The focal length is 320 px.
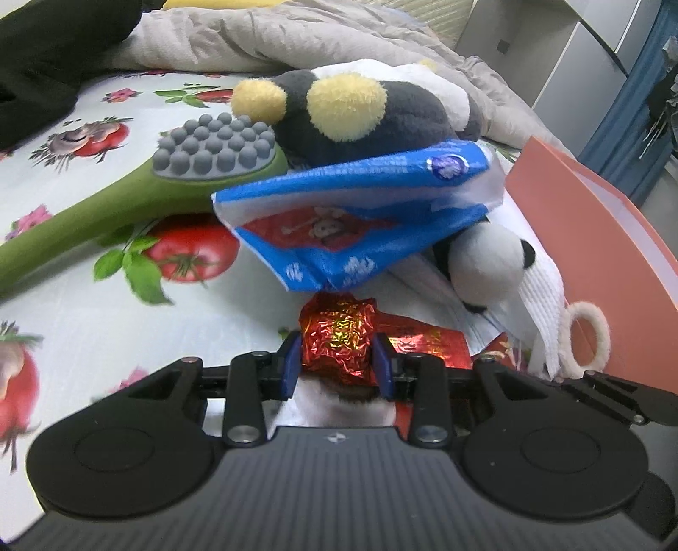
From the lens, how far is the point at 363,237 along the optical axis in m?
0.17

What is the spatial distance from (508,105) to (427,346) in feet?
2.76

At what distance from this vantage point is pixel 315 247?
6.41 inches

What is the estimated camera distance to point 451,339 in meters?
0.16

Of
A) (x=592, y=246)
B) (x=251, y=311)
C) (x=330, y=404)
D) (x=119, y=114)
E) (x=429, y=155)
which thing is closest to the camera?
(x=429, y=155)

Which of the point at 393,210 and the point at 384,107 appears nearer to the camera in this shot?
the point at 393,210

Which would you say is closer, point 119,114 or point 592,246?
point 592,246

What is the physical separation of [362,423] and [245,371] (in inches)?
3.69

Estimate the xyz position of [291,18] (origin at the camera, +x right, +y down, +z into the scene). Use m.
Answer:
(-0.127, -0.679, 0.665)

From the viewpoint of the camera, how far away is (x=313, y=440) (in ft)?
0.19

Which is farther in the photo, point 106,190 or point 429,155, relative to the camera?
point 106,190

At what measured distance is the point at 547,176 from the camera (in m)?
0.27

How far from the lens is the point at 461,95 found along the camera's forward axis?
32.4 cm

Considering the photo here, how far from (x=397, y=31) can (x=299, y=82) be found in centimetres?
71.1

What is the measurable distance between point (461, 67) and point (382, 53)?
426 mm

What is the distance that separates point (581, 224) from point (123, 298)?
0.36m

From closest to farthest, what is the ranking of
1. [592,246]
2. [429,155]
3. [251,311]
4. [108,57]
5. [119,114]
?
[429,155], [251,311], [592,246], [119,114], [108,57]

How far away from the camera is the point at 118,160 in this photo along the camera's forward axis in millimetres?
227

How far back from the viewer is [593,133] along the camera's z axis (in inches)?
62.74

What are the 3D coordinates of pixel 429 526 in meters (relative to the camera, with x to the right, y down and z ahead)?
(0.014, 0.041, 0.035)

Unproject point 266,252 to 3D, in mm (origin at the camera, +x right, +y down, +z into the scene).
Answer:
(-35, -7, 154)

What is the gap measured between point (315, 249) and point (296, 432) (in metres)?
0.11

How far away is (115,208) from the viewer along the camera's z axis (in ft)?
0.55
